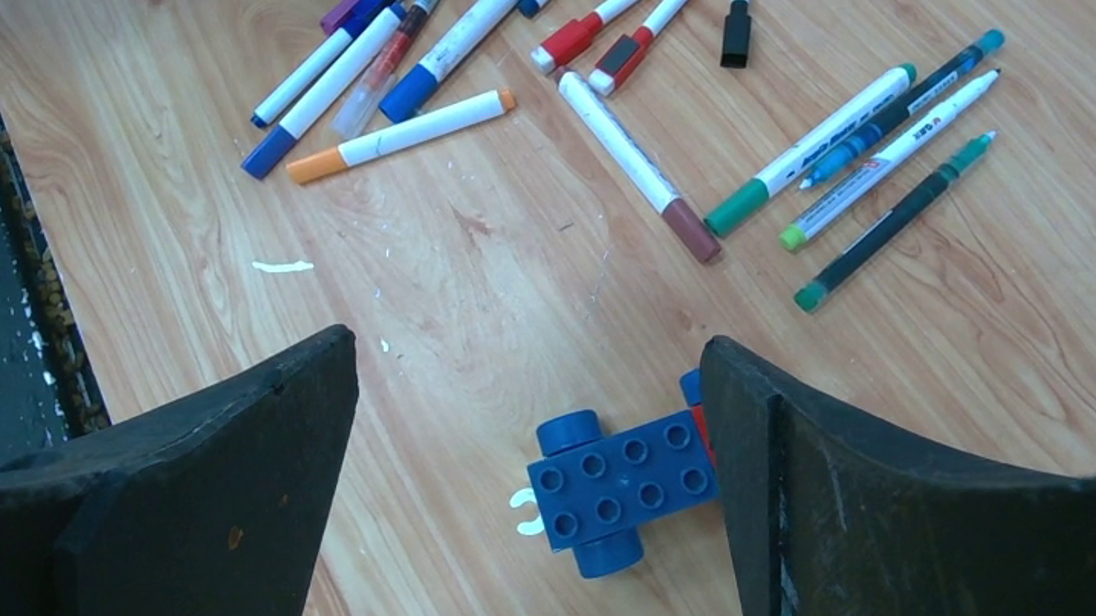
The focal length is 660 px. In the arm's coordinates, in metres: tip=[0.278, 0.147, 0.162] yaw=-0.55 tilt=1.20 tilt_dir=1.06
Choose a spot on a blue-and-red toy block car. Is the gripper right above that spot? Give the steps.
Blue-and-red toy block car: at (627, 477)
Where the gripper would land: (572, 409)
Offset right in the picture: about 0.021 m
Offset up in the picture: about -0.027 m
Picture right, in the arm's axes = (cos(yaw), sin(yaw)) = (cos(-0.55), sin(-0.55)) = (0.853, -0.523)
Picture up, in the arm's axes = (-sin(yaw), cos(yaw)) = (0.523, 0.853)
Move = offset right * picture right + offset up * picture up = 0.021 * (0.853, -0.523) + (-0.027) * (0.523, 0.853) = (0.004, -0.034) m
Goal = tip + move = (0.278, 0.147) + (0.004, -0.034) = (0.282, 0.113) m
Length of the move = sqrt(0.004^2 + (-0.034)^2) = 0.034 m
Lined up (within 0.02 m)? 0.034 >= 0.02, so no
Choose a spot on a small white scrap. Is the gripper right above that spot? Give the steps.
Small white scrap: at (282, 268)
Where the gripper would land: (572, 409)
Offset right in the picture: about -0.150 m
Offset up in the picture: about 0.075 m
Picture right, in the arm's axes = (cos(yaw), sin(yaw)) = (cos(-0.55), sin(-0.55)) = (0.853, -0.523)
Picture up, in the arm's axes = (-sin(yaw), cos(yaw)) = (0.523, 0.853)
Move = offset right * picture right + offset up * picture up = -0.150 * (0.853, -0.523) + 0.075 * (0.523, 0.853) = (-0.089, 0.142) m
Goal = tip + move = (0.278, 0.147) + (-0.089, 0.142) = (0.189, 0.289) m
Length of the move = sqrt((-0.089)^2 + 0.142^2) = 0.168 m
Lined up (within 0.02 m)? 0.168 >= 0.02, so no
